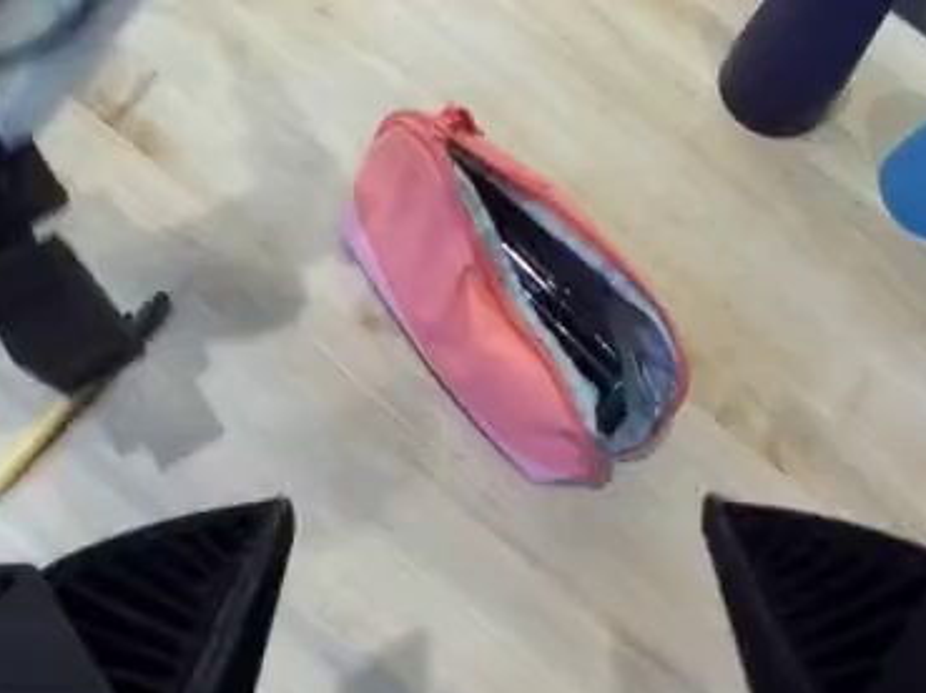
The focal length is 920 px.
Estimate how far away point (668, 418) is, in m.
0.484
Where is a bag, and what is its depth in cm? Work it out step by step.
Pixel: (513, 315)
Opposite edges: (372, 143), (645, 451)
Apparent size = √((645 − 372)² + (451 − 143)²) = 412 px
Real size ≈ 22.5 cm
Distance = focal length × real size / apparent size = 920 × 22.5 / 412 = 50.2 cm
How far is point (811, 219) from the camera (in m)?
0.583
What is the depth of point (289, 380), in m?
0.528
